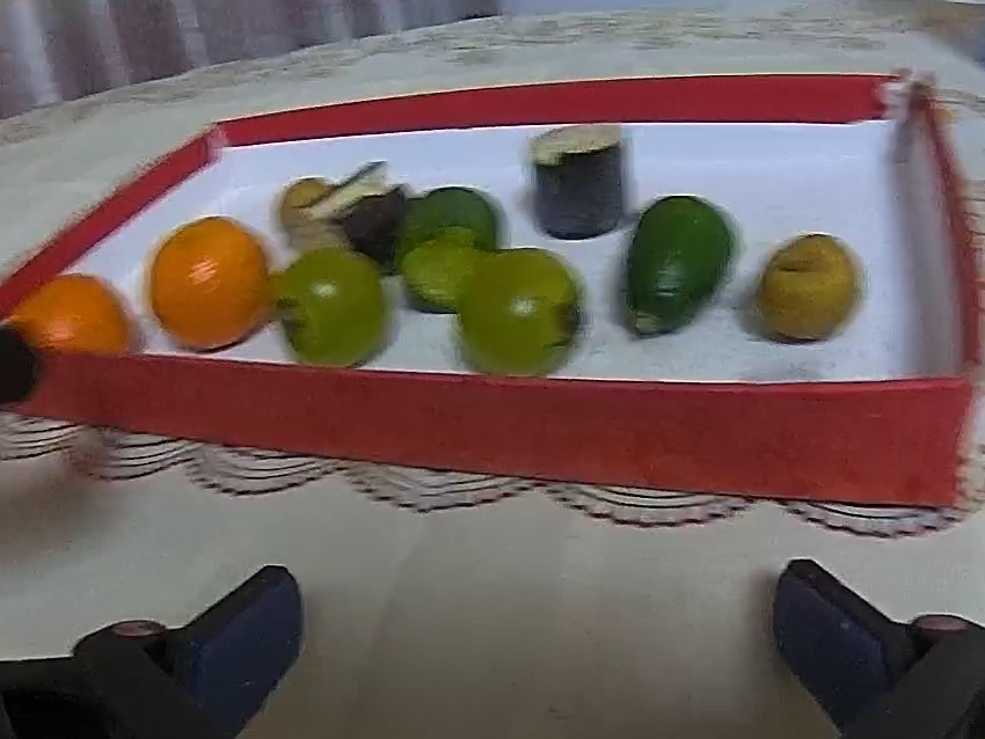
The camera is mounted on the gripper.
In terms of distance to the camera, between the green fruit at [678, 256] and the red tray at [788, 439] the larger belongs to the green fruit.
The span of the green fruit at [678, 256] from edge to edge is 2.9 cm.
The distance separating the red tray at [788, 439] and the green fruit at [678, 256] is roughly 7.6 cm.
